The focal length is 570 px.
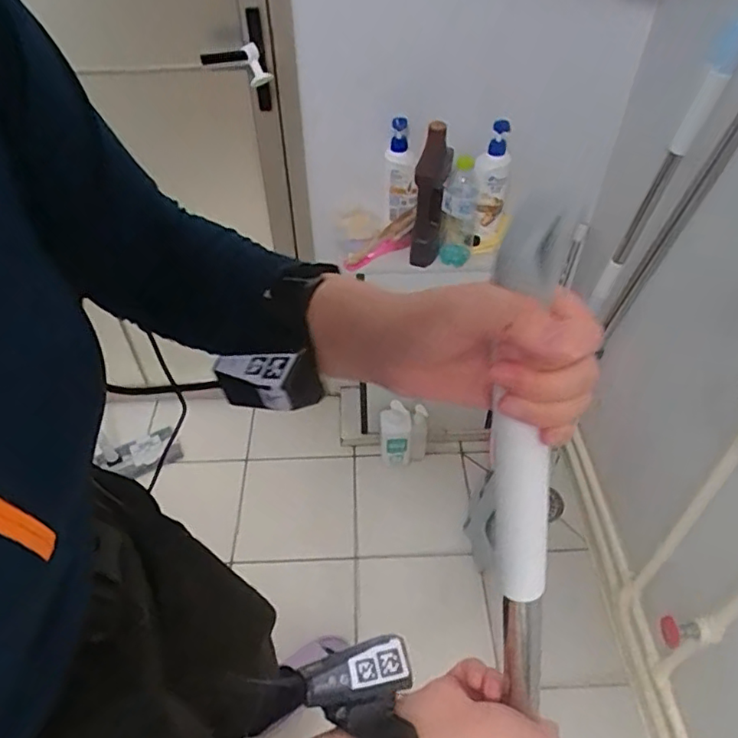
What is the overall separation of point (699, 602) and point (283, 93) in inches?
50.58

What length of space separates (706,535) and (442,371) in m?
0.871

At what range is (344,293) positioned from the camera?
0.327 m

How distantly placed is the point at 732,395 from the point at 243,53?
115.5 cm

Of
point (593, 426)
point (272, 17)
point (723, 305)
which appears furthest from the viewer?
point (593, 426)

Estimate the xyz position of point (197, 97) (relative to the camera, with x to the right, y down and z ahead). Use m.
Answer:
(-0.389, -0.615, 1.298)

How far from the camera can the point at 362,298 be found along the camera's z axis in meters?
0.311

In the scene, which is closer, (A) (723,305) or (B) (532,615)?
(B) (532,615)

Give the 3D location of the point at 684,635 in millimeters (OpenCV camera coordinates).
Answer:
(492, 414, 893)

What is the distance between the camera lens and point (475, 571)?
144.2 centimetres

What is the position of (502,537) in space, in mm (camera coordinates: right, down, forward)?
(77, 97, 329)

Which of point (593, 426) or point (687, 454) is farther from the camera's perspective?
point (593, 426)

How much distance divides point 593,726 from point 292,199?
4.326 feet

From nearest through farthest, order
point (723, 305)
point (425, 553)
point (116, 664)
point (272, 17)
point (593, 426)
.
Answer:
1. point (116, 664)
2. point (723, 305)
3. point (272, 17)
4. point (593, 426)
5. point (425, 553)

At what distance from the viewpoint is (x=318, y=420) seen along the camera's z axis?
1869 mm

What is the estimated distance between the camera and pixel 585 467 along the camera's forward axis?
1.419m

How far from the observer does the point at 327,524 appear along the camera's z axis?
5.359 ft

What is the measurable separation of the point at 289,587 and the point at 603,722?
31.39 inches

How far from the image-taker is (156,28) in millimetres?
1186

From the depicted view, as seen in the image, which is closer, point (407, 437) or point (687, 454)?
point (687, 454)

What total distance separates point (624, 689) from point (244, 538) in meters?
1.002

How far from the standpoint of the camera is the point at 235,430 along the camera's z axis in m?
1.748

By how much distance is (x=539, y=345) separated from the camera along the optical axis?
235 millimetres
